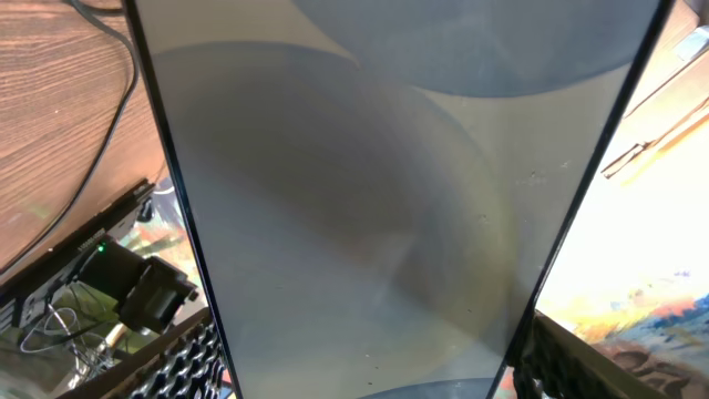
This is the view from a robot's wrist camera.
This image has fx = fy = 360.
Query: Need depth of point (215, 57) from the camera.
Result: 55 mm
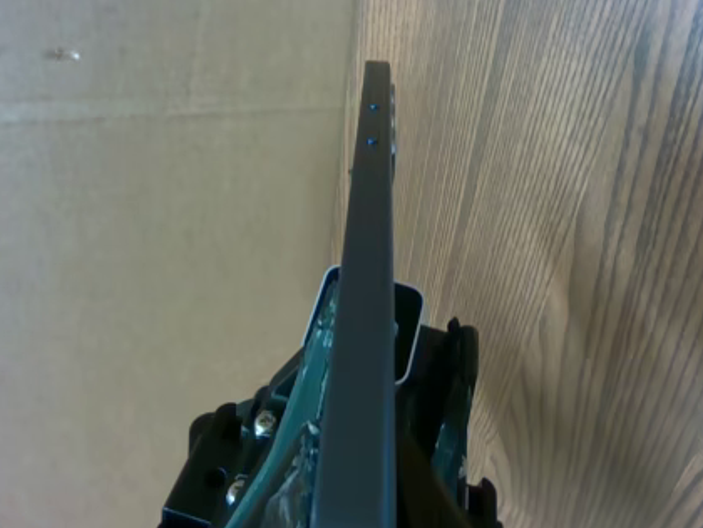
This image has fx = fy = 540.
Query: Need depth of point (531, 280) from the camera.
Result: 373 mm
